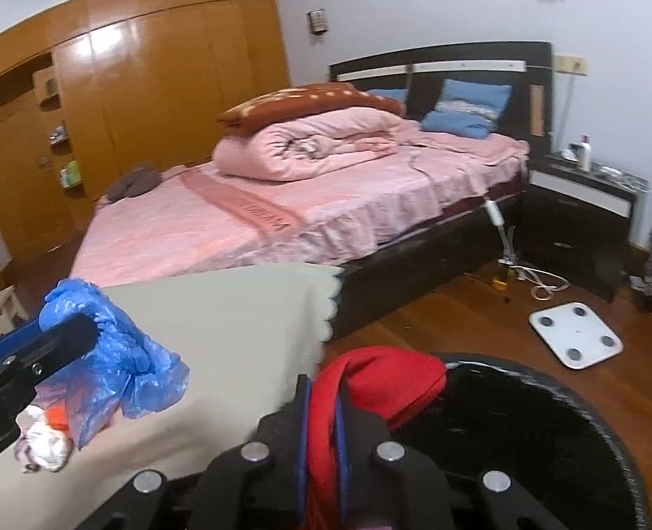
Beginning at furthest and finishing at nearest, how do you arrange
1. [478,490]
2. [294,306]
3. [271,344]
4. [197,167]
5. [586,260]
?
1. [197,167]
2. [586,260]
3. [294,306]
4. [271,344]
5. [478,490]

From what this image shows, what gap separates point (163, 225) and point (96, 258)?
0.261 meters

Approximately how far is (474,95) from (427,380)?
1785mm

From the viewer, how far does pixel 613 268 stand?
98.7cm

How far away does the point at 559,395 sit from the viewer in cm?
23.4

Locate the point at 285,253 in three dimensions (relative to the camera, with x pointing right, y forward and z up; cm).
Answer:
(-11.0, 94.2, 3.2)

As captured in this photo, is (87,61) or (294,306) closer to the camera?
(294,306)

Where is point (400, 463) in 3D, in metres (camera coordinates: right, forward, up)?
(0.017, 0.068, -0.045)

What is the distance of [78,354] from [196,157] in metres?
3.434

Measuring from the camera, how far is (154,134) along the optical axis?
2.836m

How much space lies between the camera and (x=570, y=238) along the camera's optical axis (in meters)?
1.134

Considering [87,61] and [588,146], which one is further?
[87,61]

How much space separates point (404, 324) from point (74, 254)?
3.107 metres

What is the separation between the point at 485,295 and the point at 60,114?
3758 mm

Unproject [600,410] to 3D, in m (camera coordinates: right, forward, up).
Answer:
(0.776, 0.664, -0.378)

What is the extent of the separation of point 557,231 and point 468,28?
1231 millimetres

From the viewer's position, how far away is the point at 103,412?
12.2 centimetres

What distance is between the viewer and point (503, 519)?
4.8 cm

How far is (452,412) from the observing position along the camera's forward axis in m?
0.289

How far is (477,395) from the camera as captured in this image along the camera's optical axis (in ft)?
0.914

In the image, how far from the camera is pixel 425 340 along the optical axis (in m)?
1.070

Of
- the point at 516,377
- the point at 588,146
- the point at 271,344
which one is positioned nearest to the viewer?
the point at 516,377

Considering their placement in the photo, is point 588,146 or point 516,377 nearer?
point 516,377
